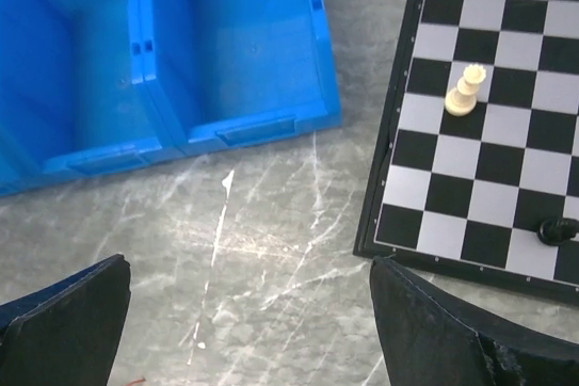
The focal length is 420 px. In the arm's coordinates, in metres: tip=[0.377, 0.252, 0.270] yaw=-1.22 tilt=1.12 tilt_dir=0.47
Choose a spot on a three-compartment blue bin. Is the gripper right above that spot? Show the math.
Three-compartment blue bin: at (62, 70)
Spot straight below the gripper: (323, 294)
Offset right in the image ≈ -0.281 m
Offset up in the image ≈ 0.245 m
Image right, in the arm's axes = (cos(yaw), sin(yaw)) = (cos(-1.22), sin(-1.22)) = (0.344, -0.939)
Image up, in the arm's axes = (-sin(yaw), cos(yaw)) = (0.939, 0.344)
Move = offset right * image right + offset up * image up = -0.281 * (0.344, -0.939) + 0.245 * (0.939, 0.344) = (0.133, 0.348) m
New position = tip + move = (0.377, 0.252) + (0.133, 0.348) = (0.510, 0.600) m
Distance to move = sqrt(0.133^2 + 0.348^2) = 0.373 m
Lined up (within 0.02 m)? 0.373 >= 0.02, so no
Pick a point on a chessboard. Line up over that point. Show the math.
Chessboard: at (463, 189)
Spot straight below the gripper: (323, 294)
Offset right in the image ≈ 0.125 m
Offset up in the image ≈ 0.087 m
Image right, in the arm's axes = (cos(yaw), sin(yaw)) = (cos(-1.22), sin(-1.22)) = (0.344, -0.939)
Image up, in the arm's axes = (-sin(yaw), cos(yaw)) = (0.939, 0.344)
Move = offset right * image right + offset up * image up = 0.125 * (0.344, -0.939) + 0.087 * (0.939, 0.344) = (0.125, -0.087) m
New position = tip + move = (0.377, 0.252) + (0.125, -0.087) = (0.502, 0.165) m
Distance to move = sqrt(0.125^2 + (-0.087)^2) = 0.152 m
Lined up already (within 0.02 m)? 0.152 >= 0.02, so no
